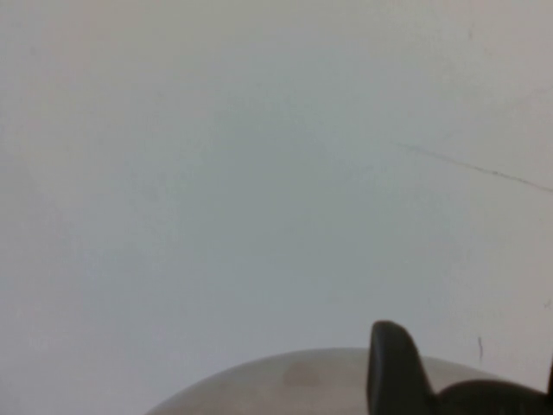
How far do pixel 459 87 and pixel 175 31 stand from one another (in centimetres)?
22.5

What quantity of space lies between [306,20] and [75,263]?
0.347 meters

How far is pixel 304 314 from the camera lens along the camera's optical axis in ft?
1.552

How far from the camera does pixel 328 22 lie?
37.4 centimetres

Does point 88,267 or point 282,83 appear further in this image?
point 88,267

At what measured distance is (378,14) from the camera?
1.164 ft

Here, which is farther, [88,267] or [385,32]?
[88,267]

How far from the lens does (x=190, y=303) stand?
52.0 cm

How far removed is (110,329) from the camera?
0.575m

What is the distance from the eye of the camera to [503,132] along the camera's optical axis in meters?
0.360

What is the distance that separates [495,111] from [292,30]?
15.5 cm

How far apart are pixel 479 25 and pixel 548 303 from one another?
0.208 m

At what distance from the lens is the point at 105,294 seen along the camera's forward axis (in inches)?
21.90

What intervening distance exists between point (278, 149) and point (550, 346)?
0.259 meters

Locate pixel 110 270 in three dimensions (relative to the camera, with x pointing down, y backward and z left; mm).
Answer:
(52, -541, 169)

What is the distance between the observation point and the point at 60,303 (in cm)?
58.3

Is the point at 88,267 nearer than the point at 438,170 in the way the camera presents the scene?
No

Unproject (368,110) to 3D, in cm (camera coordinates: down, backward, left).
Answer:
(-8.1, -39.1, -7.0)

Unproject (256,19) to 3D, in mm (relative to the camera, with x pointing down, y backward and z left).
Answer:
(-151, -398, 14)

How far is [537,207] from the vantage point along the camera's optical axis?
37.4 centimetres

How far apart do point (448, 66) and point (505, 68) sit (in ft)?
0.116
